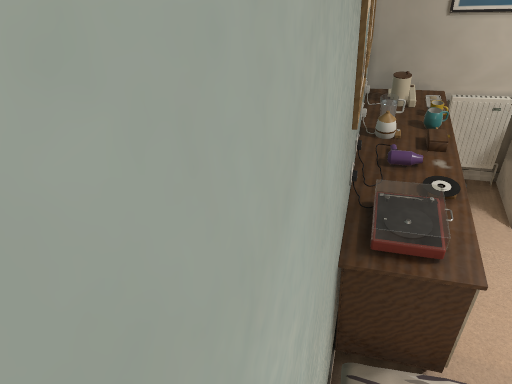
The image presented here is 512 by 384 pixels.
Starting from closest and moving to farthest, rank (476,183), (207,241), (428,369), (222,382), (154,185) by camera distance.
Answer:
(154,185) → (207,241) → (222,382) → (428,369) → (476,183)

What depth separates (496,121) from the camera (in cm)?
283.0

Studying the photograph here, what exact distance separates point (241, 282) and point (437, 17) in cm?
294.4

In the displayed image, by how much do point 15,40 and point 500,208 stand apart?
3.46 m

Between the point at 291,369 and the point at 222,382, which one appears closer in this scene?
the point at 222,382

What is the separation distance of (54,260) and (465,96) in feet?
10.56

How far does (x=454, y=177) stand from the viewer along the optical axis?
2004mm

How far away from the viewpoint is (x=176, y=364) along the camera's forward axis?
18.2 cm

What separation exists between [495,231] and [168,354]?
314.2 centimetres

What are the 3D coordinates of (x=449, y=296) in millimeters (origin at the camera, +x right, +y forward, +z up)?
(786, 1551, -424)

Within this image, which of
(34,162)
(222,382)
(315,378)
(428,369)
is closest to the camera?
(34,162)

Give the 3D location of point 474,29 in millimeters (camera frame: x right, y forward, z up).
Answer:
(1487, 2599, 1106)

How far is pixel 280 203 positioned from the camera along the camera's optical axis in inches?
14.59

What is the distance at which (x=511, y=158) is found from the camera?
2.91 metres

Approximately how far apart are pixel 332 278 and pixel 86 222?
132.6 cm

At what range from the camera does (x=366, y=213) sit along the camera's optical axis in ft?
6.03

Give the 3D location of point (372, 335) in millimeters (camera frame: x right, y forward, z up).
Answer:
(564, 1851, -695)

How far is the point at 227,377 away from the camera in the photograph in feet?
0.86

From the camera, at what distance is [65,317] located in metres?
0.11

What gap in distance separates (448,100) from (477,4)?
2.226 ft

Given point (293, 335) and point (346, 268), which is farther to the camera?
point (346, 268)

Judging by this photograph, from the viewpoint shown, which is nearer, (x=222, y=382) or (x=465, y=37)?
(x=222, y=382)

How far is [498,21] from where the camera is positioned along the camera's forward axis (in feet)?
8.31
